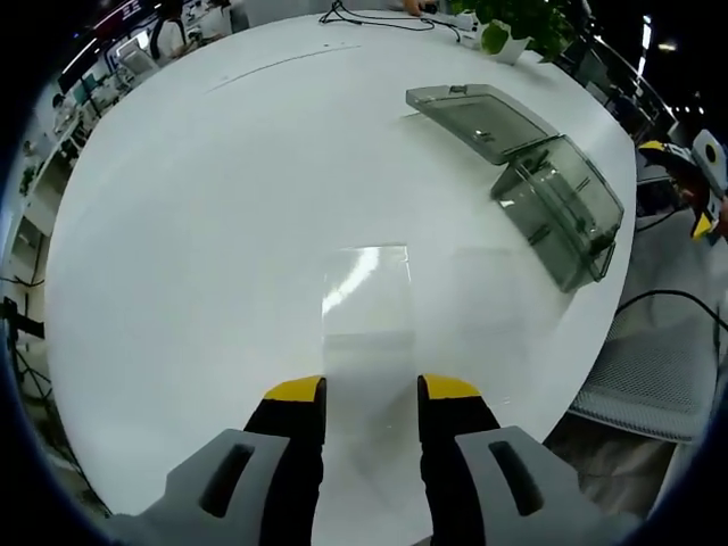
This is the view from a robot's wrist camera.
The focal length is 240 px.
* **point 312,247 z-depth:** 5.9 in
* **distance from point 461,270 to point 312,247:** 3.9 in
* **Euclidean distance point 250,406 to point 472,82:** 19.0 in
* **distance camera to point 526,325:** 5.6 in
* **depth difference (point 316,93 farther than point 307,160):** 1.6 in
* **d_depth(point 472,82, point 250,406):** 6.3 in
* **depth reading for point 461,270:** 6.0 in
